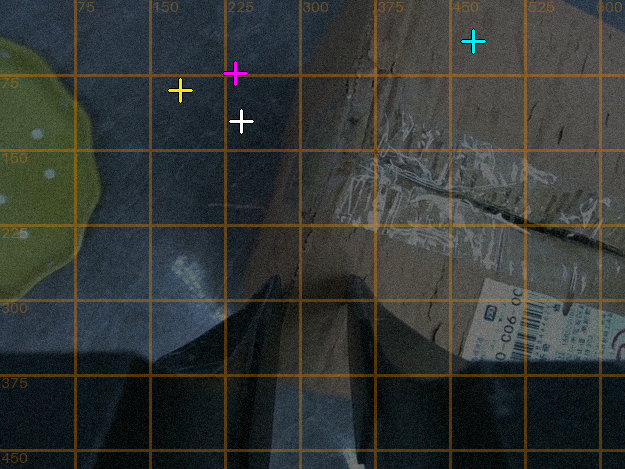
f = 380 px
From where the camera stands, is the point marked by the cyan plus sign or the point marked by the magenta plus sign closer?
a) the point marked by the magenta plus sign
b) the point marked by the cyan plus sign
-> b
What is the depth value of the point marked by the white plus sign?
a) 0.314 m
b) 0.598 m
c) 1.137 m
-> a
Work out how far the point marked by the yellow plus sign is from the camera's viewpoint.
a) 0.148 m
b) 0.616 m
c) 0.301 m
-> c
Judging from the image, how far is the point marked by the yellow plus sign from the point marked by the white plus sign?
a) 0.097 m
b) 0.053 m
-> b
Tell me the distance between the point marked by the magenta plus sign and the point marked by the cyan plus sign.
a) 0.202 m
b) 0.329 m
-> a
